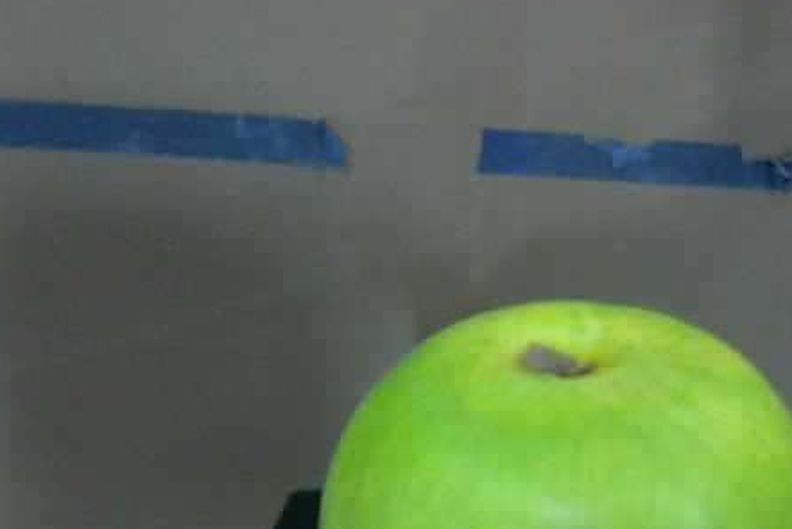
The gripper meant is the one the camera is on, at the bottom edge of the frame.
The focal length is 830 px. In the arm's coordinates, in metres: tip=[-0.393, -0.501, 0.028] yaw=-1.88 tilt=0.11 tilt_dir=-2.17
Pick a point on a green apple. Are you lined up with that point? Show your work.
Green apple: at (572, 470)
Where the gripper would land: (567, 511)
Offset right in the picture ≈ -0.004 m
Offset up in the picture ≈ 0.021 m
Picture right, in the arm's axes = (cos(yaw), sin(yaw)) = (cos(-1.88), sin(-1.88)) = (-0.304, -0.953)
Picture up, in the arm's axes = (-sin(yaw), cos(yaw)) = (0.953, -0.304)
Move = offset right × picture right + offset up × picture up = -0.004 × (-0.304, -0.953) + 0.021 × (0.953, -0.304) = (0.021, -0.003) m
New position = tip + move = (-0.393, -0.501) + (0.021, -0.003) = (-0.372, -0.504) m
Distance to move = √(0.021² + (-0.003)²) = 0.021 m
Lined up (within 0.02 m)? 0.021 ≥ 0.02, so no
